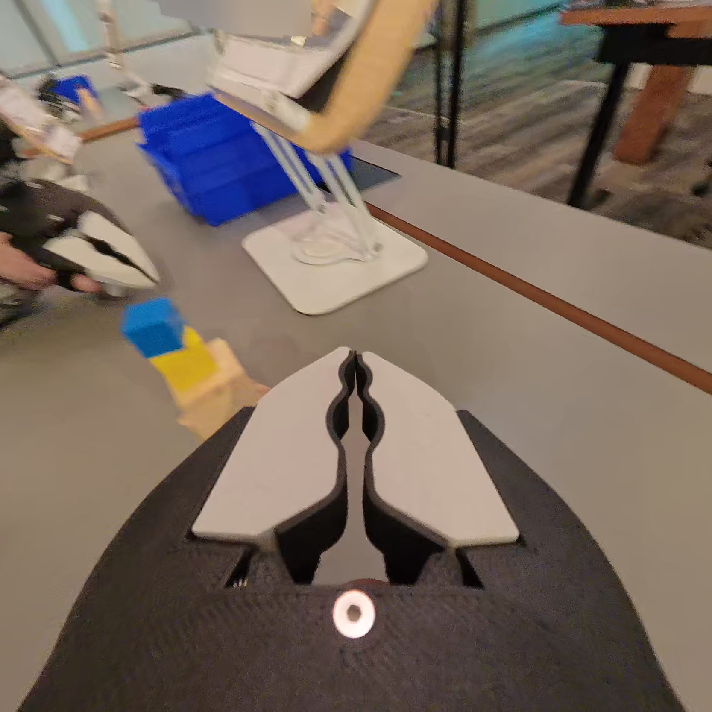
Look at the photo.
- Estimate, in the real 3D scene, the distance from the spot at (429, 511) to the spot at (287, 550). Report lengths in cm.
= 2.9
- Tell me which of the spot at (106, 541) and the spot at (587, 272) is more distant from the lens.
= spot at (587, 272)
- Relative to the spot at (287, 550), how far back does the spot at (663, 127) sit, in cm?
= 193.7
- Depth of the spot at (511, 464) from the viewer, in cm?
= 7.9
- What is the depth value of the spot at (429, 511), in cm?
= 6.8
